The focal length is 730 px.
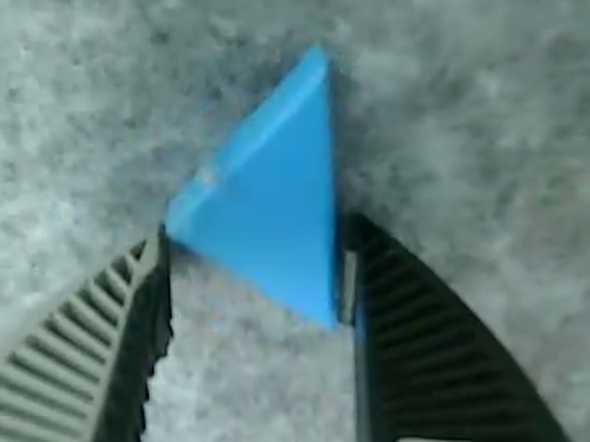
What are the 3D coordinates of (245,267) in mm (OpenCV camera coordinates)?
(-8, 7, 116)

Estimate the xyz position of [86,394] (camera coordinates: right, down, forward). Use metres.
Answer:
(-0.025, 0.021, 0.089)

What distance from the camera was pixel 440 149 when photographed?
0.378 ft

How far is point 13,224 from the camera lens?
0.12 meters

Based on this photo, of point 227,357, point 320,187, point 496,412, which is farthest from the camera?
point 227,357

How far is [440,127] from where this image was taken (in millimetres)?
113

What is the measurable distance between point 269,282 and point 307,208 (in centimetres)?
1.5

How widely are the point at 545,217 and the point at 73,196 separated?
7.7cm

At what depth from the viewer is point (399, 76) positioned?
108 mm

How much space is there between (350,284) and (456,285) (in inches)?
0.97

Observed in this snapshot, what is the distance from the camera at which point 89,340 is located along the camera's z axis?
9.7 centimetres

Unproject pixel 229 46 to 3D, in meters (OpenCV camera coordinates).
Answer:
(-0.009, -0.025, 0.102)

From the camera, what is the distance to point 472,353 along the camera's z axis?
97 mm

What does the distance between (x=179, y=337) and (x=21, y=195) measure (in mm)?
38

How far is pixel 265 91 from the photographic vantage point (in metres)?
0.11

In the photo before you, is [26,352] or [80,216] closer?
[26,352]

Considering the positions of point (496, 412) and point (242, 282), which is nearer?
point (496, 412)

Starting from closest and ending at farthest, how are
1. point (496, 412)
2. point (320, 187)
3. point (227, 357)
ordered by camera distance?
point (496, 412), point (320, 187), point (227, 357)

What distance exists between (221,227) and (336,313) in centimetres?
2.6

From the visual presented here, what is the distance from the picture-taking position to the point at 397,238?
0.406 feet

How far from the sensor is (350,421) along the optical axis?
0.483 feet

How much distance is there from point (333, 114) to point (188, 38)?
0.03 m

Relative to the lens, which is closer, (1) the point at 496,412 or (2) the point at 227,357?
(1) the point at 496,412
